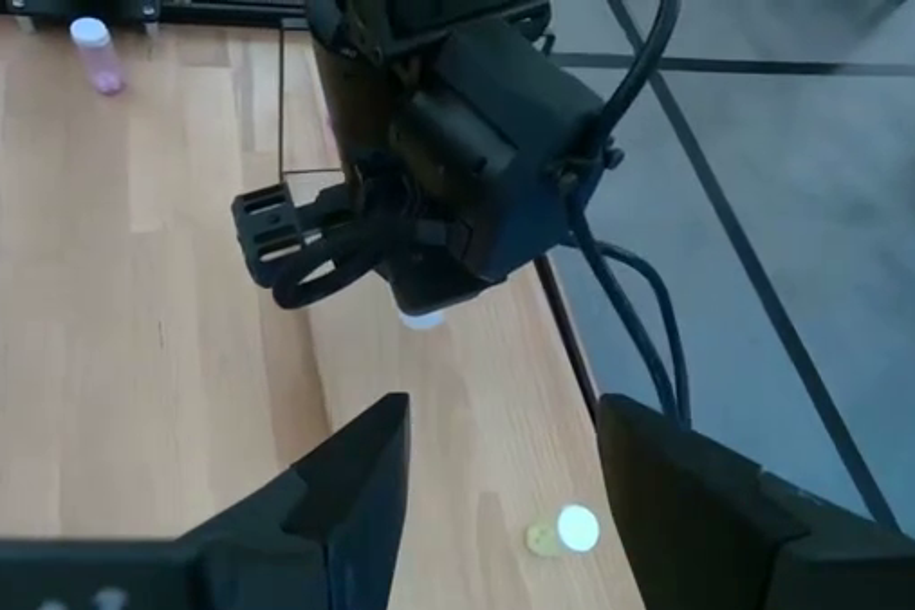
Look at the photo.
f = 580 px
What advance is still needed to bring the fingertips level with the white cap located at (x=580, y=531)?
Estimated 18.5 cm.
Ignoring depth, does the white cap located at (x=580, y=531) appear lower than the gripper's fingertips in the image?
Yes.
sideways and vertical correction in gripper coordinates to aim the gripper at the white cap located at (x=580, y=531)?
It's 7.2 cm right and 18.7 cm down.
